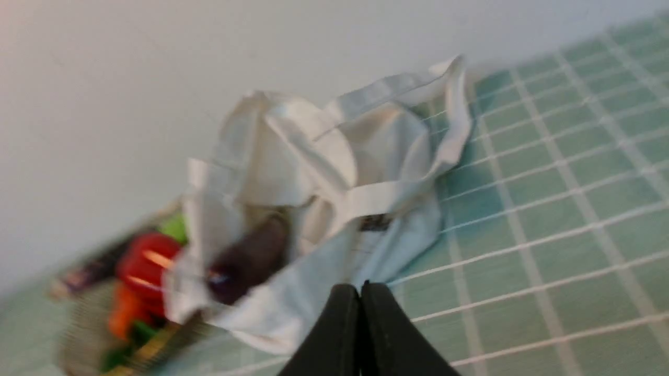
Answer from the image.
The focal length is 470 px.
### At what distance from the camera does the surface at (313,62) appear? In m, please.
roughly 0.559m

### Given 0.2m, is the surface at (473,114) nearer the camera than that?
no

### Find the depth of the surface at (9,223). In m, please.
roughly 0.750m

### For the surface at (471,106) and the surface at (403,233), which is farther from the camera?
the surface at (471,106)

